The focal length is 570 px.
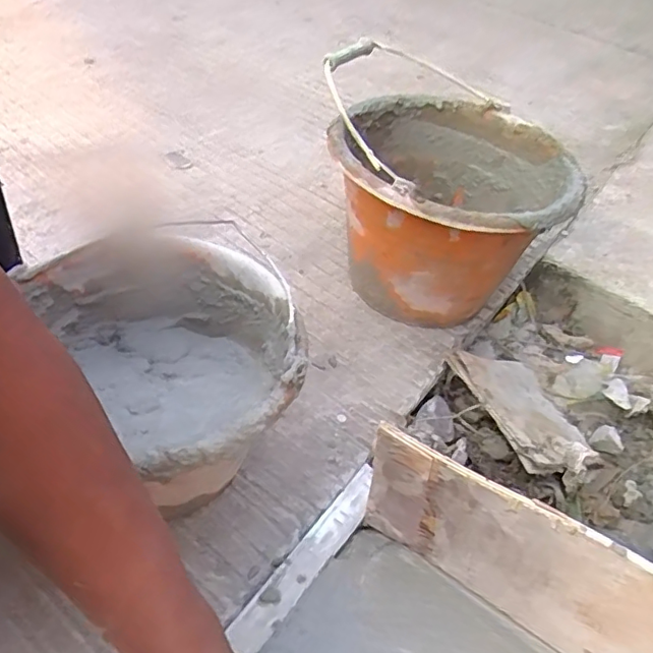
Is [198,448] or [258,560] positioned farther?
[258,560]

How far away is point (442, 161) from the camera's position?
2.556 feet

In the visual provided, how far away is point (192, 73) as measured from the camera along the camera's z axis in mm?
1118

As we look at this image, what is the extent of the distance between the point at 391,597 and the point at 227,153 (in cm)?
71.6

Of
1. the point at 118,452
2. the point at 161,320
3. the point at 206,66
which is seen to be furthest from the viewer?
the point at 206,66

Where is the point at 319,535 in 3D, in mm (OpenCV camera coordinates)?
(-6, 180, 494)

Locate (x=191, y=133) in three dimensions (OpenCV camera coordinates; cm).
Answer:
(-22.4, -32.1, 95.4)

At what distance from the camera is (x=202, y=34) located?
1304 mm

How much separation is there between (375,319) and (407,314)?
3.9 cm

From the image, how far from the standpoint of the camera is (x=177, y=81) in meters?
1.08

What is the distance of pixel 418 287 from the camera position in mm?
646

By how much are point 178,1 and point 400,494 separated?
4.904ft

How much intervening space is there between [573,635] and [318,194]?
2.192 ft

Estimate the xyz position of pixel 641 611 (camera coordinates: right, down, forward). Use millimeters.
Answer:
(200, 181, 364)

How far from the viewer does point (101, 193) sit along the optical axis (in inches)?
33.10

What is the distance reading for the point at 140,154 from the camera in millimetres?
918

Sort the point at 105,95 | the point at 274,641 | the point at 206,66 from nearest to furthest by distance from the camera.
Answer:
the point at 274,641, the point at 105,95, the point at 206,66

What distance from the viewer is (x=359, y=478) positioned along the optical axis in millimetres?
545

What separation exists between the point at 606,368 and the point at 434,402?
1.047 ft

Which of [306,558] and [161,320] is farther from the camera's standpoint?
[161,320]

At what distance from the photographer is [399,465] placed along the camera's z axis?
42.5 cm

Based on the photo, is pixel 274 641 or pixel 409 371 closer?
pixel 274 641

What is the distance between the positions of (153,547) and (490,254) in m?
0.43
